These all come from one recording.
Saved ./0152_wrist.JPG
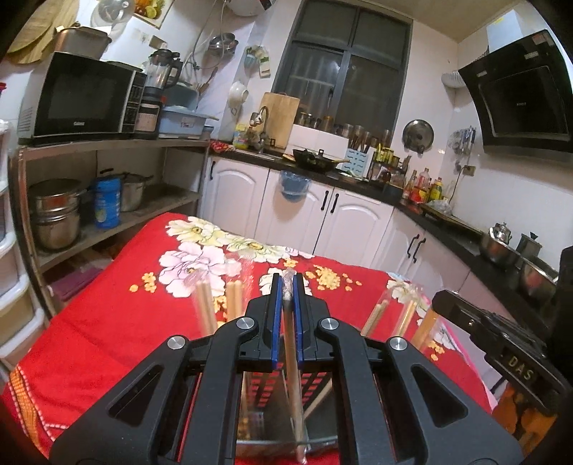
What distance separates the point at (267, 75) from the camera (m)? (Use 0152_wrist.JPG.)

1.59 m

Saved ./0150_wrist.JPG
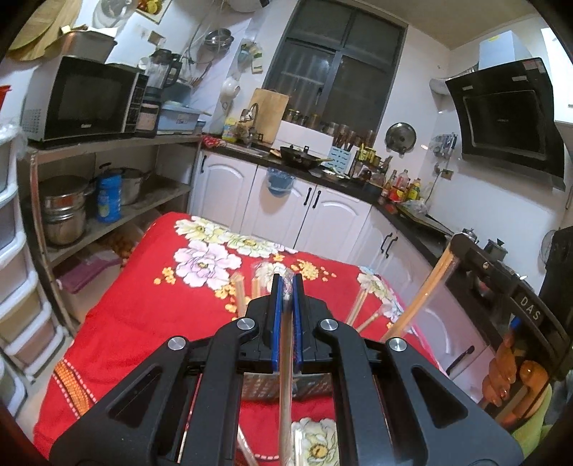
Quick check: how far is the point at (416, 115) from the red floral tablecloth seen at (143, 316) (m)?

2.30 m

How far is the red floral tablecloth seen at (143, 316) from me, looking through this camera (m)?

0.31 m

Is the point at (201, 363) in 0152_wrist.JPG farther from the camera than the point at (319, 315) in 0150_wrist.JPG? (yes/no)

no

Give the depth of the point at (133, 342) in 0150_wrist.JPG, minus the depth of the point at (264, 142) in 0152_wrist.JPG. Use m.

-1.41 m

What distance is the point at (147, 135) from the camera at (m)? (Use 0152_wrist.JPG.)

0.75 m

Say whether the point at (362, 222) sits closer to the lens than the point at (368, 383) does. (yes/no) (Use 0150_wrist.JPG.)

no

